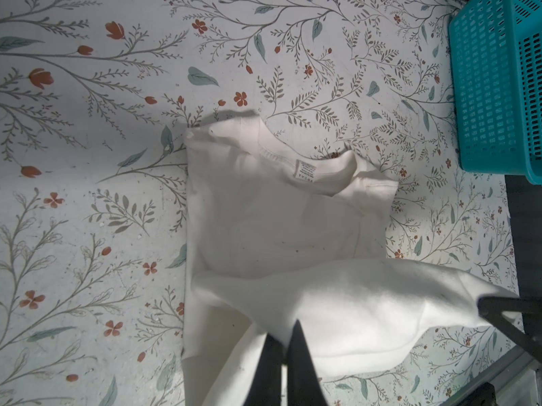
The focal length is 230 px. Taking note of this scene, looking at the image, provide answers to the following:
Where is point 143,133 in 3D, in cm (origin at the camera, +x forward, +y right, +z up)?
(22.9, -12.3, 6.3)

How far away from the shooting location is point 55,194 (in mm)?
203

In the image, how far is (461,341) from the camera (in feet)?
1.30

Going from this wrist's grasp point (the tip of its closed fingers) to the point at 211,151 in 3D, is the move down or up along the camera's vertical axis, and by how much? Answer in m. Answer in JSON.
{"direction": "up", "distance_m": 0.103}

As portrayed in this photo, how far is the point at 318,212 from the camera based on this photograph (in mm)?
291

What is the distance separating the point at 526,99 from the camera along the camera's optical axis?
0.47m

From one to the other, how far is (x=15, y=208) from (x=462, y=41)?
65.9 cm

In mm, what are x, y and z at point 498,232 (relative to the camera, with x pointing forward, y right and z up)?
(466, 495, -60)

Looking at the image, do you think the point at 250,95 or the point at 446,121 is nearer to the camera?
the point at 250,95

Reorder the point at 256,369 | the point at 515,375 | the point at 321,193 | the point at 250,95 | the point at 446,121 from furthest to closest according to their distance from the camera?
the point at 515,375
the point at 446,121
the point at 321,193
the point at 250,95
the point at 256,369

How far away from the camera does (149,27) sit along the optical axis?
9.32 inches

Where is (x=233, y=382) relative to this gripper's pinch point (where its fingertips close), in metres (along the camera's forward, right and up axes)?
(0.035, -0.025, -0.043)

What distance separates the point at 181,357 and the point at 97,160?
0.19 metres

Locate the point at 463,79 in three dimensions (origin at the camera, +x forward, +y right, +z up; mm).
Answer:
(404, 360, 216)

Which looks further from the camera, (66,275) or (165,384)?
(165,384)

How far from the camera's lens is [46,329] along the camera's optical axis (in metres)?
0.20

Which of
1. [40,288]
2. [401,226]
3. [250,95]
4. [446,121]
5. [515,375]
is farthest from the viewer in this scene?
[515,375]

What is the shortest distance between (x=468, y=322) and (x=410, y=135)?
28.7 cm

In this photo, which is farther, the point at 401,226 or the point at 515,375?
the point at 515,375

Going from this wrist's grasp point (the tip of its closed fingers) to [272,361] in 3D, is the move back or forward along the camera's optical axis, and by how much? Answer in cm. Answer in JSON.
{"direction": "back", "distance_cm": 2.3}

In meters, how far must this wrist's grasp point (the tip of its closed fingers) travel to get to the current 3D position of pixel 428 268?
0.16

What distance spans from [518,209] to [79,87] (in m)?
0.82

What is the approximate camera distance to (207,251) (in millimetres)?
239

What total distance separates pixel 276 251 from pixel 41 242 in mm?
209

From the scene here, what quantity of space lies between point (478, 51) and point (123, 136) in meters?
0.55

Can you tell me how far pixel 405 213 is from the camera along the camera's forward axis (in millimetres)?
361

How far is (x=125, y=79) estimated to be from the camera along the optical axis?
0.23 meters
